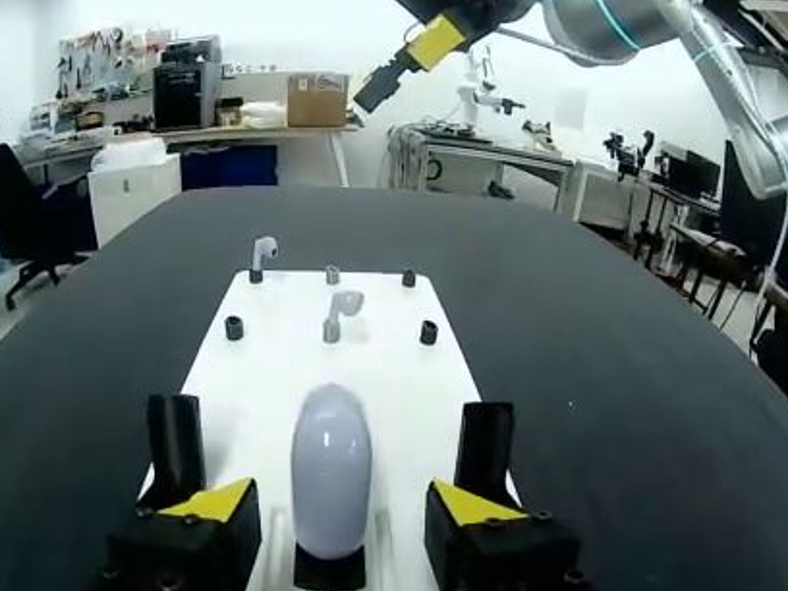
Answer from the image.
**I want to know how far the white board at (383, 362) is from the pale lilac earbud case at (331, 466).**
Approx. 5.2 inches

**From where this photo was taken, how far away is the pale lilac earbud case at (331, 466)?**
Approx. 4.1 inches

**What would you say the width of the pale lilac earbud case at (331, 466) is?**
Approx. 0.9 inches

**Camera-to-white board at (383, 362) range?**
Approx. 9.2 inches

